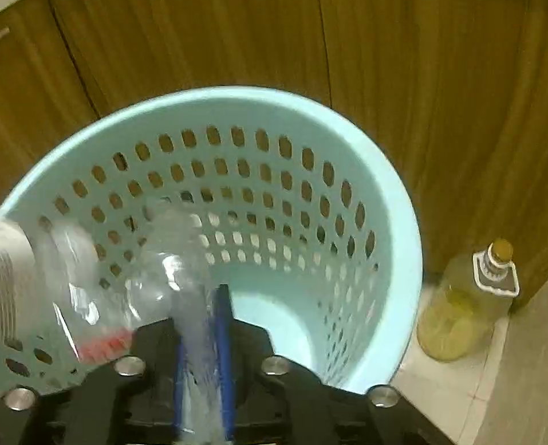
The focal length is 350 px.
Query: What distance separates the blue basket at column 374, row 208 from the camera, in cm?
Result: Around 18.1 cm.
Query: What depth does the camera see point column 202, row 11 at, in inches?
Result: 19.6 in.
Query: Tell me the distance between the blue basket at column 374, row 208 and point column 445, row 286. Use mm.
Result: Straight line: 538 mm.
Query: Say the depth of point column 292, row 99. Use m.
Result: About 0.227 m from the camera.
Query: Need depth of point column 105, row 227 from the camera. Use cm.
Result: Roughly 28.4 cm.
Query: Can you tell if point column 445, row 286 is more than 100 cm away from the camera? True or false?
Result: False
